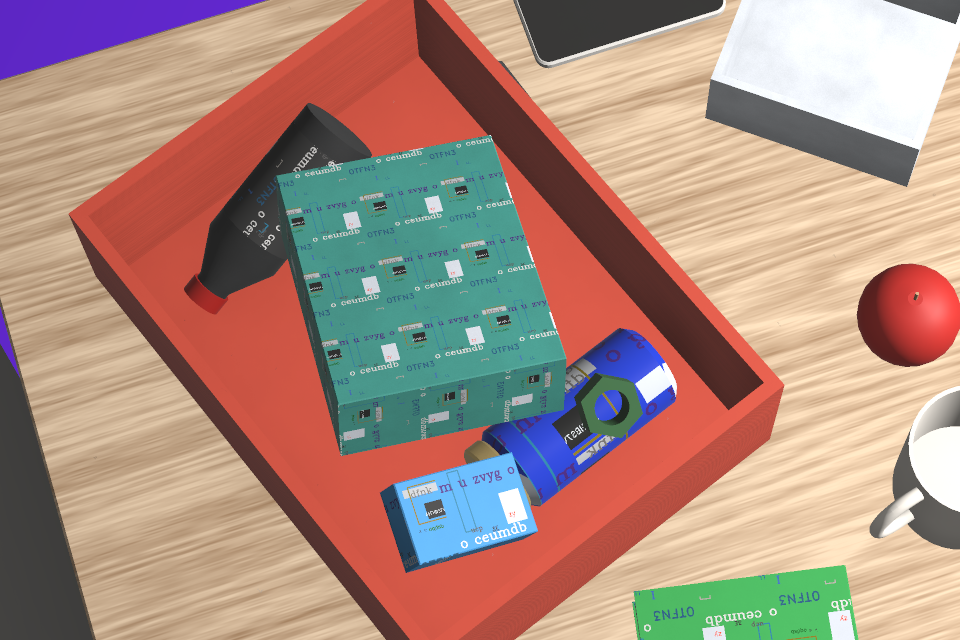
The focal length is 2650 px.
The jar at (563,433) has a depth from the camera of 1.8 metres.
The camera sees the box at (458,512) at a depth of 1.7 metres.
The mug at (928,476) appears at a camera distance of 1.9 metres.
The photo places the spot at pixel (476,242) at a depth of 1.8 metres.
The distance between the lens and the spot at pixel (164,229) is 1.9 metres.
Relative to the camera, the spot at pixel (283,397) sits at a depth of 1.9 metres.
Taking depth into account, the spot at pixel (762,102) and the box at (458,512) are 0.4 metres apart.
